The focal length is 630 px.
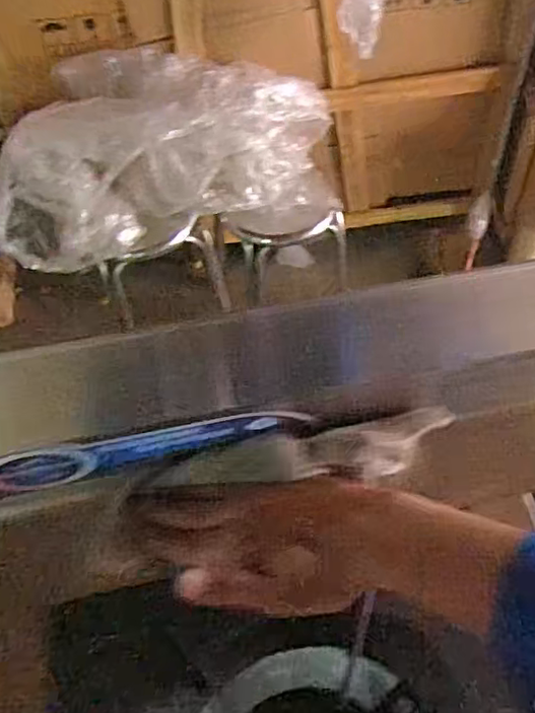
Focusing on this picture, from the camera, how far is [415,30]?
4.405ft

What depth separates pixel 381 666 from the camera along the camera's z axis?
0.454 m

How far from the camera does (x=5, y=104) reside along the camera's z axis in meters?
1.376

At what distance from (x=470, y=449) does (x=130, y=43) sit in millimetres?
1110

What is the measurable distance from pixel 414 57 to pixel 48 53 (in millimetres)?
821

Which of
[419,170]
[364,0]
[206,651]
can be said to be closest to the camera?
[206,651]

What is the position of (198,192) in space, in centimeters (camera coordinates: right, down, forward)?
(-15.3, -36.7, 137.9)

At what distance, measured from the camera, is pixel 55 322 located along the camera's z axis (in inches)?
78.03

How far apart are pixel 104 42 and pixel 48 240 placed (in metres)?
0.443

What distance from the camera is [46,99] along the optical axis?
1.403 meters

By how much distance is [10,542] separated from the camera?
47.3 cm

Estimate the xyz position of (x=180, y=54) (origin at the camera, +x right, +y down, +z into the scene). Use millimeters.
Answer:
(-189, -653, 1310)

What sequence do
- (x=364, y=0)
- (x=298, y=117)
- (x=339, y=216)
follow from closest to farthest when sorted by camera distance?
1. (x=364, y=0)
2. (x=298, y=117)
3. (x=339, y=216)

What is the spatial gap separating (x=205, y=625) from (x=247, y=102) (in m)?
1.058

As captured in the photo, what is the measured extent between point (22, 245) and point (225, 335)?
32.16 inches

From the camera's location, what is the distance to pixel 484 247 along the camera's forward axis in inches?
68.23

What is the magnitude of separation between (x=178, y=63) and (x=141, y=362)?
0.931 metres

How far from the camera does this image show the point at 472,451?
0.763 m

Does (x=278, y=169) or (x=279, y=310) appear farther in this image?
(x=278, y=169)

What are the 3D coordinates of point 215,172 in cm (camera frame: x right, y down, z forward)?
(-11.5, -40.9, 137.0)

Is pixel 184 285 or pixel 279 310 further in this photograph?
pixel 184 285

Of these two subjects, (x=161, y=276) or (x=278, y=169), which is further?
(x=161, y=276)

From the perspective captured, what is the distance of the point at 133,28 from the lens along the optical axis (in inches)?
50.74
